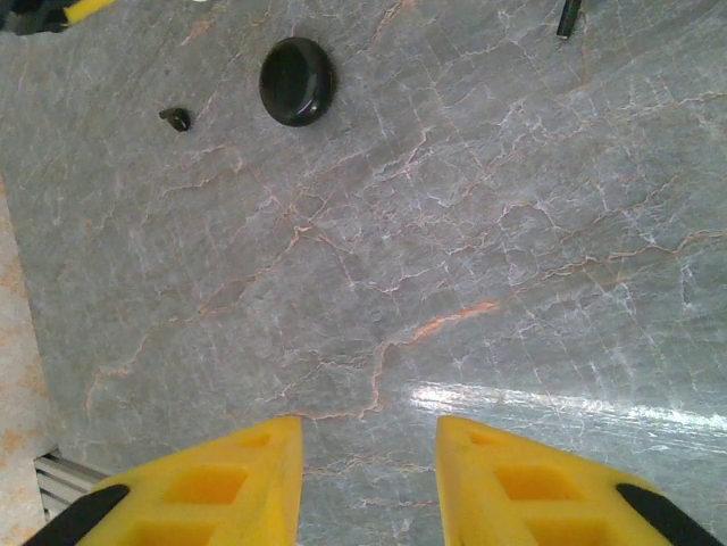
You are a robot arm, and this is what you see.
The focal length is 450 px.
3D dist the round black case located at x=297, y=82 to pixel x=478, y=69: 100 millimeters.
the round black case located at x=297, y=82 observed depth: 250 millimeters.
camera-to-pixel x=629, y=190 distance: 190 millimeters.
